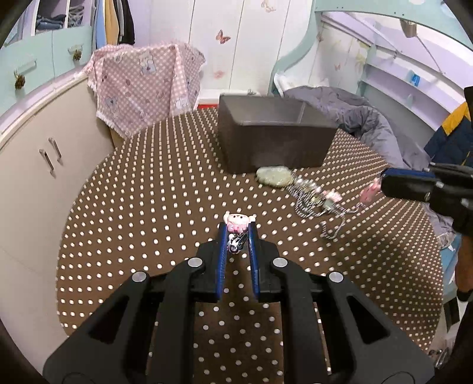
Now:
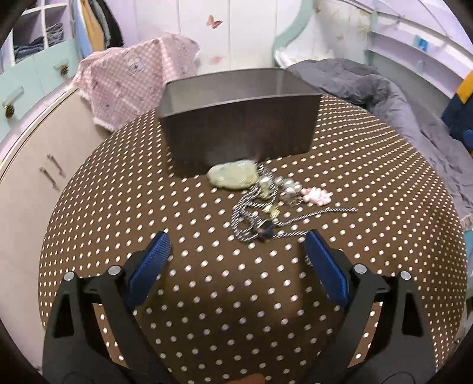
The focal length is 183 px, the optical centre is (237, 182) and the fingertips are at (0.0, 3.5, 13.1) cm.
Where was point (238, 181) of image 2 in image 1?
[278, 181]
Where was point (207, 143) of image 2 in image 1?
[255, 150]
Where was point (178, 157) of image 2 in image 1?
[233, 158]
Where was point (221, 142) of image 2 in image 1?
[264, 151]
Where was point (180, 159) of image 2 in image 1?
[233, 159]
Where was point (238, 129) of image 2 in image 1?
[278, 144]
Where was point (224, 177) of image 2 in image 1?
[270, 177]
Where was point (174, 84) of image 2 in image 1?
[225, 99]
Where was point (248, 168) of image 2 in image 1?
[286, 172]
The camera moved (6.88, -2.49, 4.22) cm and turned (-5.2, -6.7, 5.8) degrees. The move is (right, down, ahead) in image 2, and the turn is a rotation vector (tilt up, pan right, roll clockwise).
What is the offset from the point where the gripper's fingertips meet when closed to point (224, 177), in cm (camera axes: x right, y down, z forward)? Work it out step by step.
Same point in image 1: (270, 177)
Lens distortion: small
With the camera's turn undone = (270, 177) rotated by (5.2, 6.7, -5.8) degrees = (291, 155)
Disparity in x = 291 − 224 = 67 px
Pixels from centre = 291 − 237 = 54 px
Depth = (focal length × move right − pixels from centre × move ahead) / disparity = (183 × 6.88 − 54 × 4.22) / 67 = (1259.04 − 227.88) / 67 = 1031.16 / 67 = 15.4 cm
Right of the camera = (x − centre x) × depth / focal length = (224 − 237) × 15.4 / 183 = -1.1 cm
Down from the camera = (y − centre y) × depth / focal length = (177 − 182) × 15.4 / 183 = -0.4 cm
Offset = (right, down, depth) − fingertips = (-1.1, -0.4, 15.4) − (0.0, 3.5, 13.1) = (-1.1, -3.9, 2.3) cm
Would closing now pinch that exact spot? no
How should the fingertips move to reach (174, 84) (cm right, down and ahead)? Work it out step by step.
Same point in image 1: (225, 99)
Lens distortion: too large to triangulate
Estimated depth ≈ 17.4 cm
Right of the camera ≈ -7.1 cm
Down from the camera ≈ -10.9 cm
Offset = (right, down, depth) − fingertips = (-7.1, -10.9, 17.4) − (0.0, 3.5, 13.1) = (-7.1, -14.4, 4.3) cm
Would closing now pinch that exact spot? no
